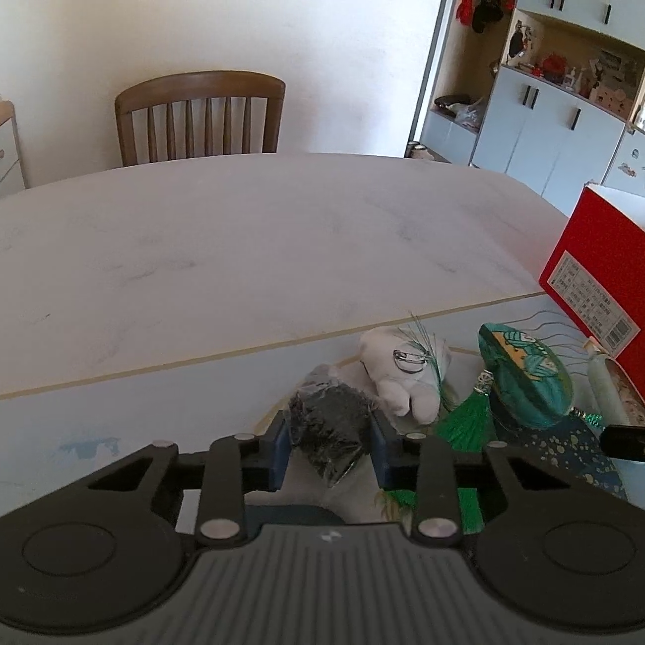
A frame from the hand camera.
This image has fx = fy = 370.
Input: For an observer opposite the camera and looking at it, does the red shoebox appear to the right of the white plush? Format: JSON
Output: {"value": "no"}
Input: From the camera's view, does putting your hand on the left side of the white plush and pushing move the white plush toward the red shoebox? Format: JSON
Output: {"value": "yes"}
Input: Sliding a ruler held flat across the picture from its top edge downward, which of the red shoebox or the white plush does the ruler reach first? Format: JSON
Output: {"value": "the red shoebox"}
